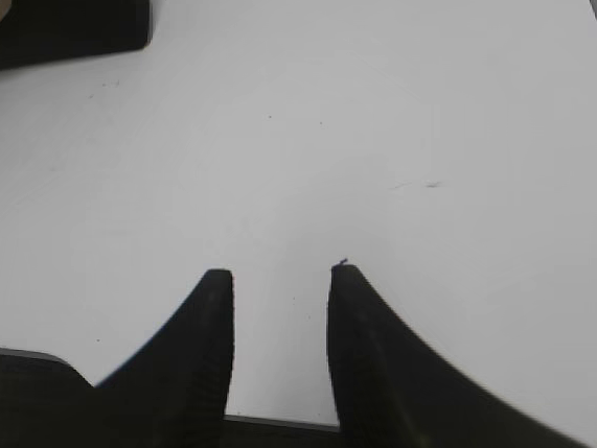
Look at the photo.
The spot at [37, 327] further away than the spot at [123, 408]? Yes
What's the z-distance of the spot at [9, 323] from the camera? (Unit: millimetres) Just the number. 332
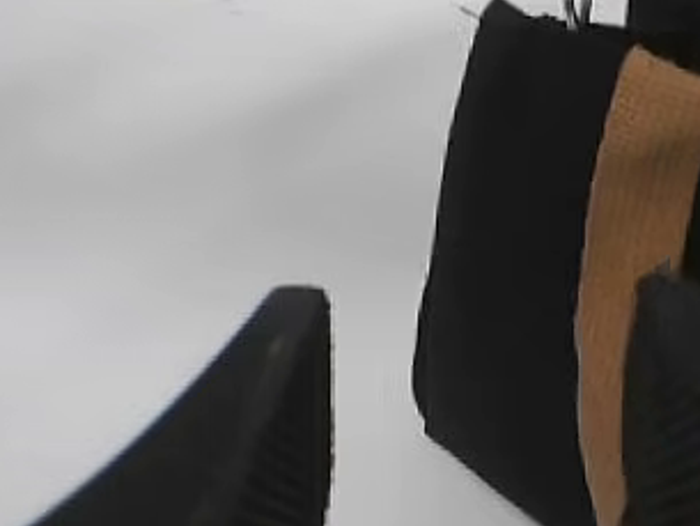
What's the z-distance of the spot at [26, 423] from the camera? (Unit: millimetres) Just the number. 430
